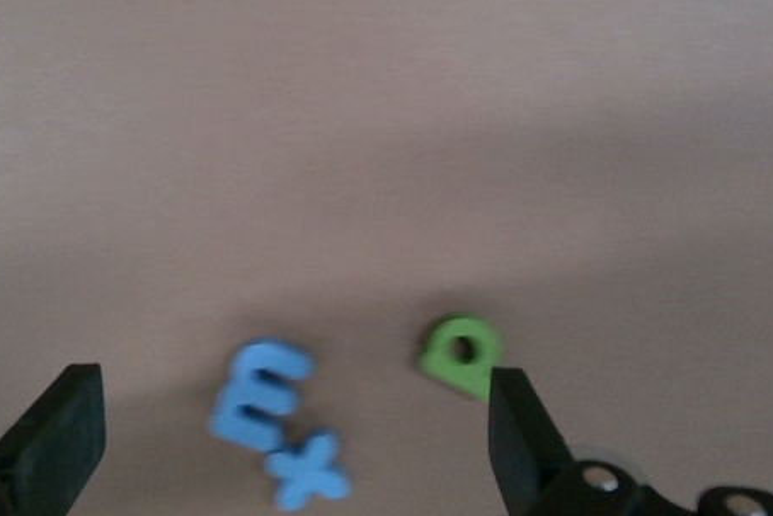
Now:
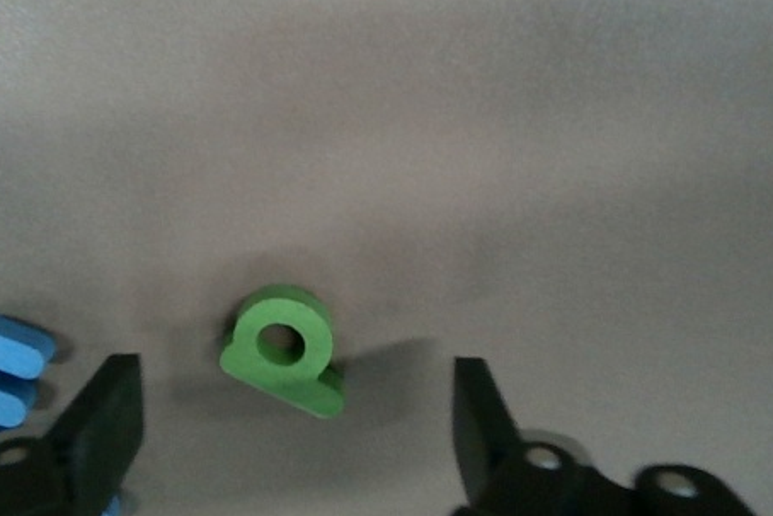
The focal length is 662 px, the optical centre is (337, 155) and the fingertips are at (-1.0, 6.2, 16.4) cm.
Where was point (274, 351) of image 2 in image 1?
[457, 355]
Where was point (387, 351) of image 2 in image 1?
[544, 357]
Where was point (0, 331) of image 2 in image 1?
[278, 346]
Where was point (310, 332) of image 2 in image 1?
[483, 342]
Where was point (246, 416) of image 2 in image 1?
[439, 402]
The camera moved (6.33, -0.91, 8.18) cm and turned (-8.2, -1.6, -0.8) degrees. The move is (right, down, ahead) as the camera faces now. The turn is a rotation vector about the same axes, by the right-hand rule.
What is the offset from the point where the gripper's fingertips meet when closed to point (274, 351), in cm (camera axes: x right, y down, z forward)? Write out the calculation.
Match in image 1: (457, 355)
Lens distortion: small
Without the rotation = (457, 355) rotated by (8.2, 1.6, 0.8) degrees = (470, 258)
Parallax in x = 470 - 274 = 196 px
Pixels from centre = 470 - 337 = 133 px
Depth = (focal length * move right - pixels from centre * move ahead) / parallax = (662 * 6.33 - 133 * 8.18) / 196 = (4190.46 - 1087.94) / 196 = 3102.52 / 196 = 15.8 cm
Right of the camera = (x - centre x) * depth / focal length = (274 - 337) * 15.8 / 662 = -1.5 cm
Down from the camera = (y - centre y) * depth / focal length = (351 - 155) * 15.8 / 662 = 4.7 cm
Offset = (right, down, depth) - fingertips = (-1.5, 4.7, 15.8) - (-1.0, 6.2, 16.4) = (-0.5, -1.5, -0.6) cm
Between the fingers? maybe
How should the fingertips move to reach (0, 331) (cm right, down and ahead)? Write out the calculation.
Match in image 1: (278, 346)
Lens distortion: small
Without the rotation = (278, 346) rotated by (8.2, 1.6, 0.8) degrees = (296, 246)
Parallax in x = 296 - 0 = 296 px
Pixels from centre = 296 - 337 = -41 px
Depth = (focal length * move right - pixels from centre * move ahead) / parallax = (662 * 6.33 - (-41) * 8.18) / 296 = (4190.46 - (-335.38)) / 296 = 4525.84 / 296 = 15.3 cm
Right of the camera = (x - centre x) * depth / focal length = (0 - 337) * 15.3 / 662 = -7.8 cm
Down from the camera = (y - centre y) * depth / focal length = (331 - 155) * 15.3 / 662 = 4.1 cm
Offset = (right, down, depth) - fingertips = (-7.8, 4.1, 15.3) - (-1.0, 6.2, 16.4) = (-6.8, -2.1, -1.1) cm
Between the fingers? no
